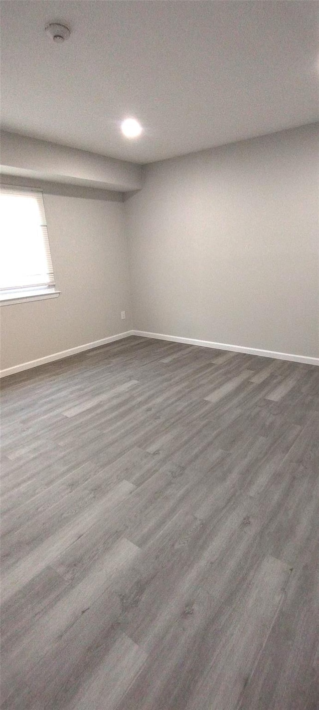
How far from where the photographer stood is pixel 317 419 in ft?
8.39

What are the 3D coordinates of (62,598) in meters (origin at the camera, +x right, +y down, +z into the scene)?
(-0.39, 0.98, 1.37)

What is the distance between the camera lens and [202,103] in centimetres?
267

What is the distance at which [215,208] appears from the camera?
162 inches

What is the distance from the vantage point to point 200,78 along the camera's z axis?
2279 mm

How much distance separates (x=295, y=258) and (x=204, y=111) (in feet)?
5.48

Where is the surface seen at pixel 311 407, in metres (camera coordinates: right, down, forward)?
(1.23, 0.43, 2.74)

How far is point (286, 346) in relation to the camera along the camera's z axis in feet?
12.9

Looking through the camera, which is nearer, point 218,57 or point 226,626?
point 226,626

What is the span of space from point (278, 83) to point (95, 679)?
344 centimetres

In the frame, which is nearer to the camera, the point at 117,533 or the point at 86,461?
the point at 117,533

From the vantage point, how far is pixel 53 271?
14.0 ft

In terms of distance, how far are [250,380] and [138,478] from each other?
1.75m

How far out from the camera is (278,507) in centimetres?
177

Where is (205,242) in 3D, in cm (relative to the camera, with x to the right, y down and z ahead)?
(58, -143, 430)

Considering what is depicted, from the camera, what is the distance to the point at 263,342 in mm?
4105

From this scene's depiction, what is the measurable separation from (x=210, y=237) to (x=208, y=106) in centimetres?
162

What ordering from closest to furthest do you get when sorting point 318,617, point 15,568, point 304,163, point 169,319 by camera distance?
point 318,617
point 15,568
point 304,163
point 169,319

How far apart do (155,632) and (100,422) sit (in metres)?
1.67

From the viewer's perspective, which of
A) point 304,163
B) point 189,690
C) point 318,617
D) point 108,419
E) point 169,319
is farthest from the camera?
point 169,319

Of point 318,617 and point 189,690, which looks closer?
point 189,690

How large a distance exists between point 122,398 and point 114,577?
6.01ft

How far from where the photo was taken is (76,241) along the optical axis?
4.51 metres
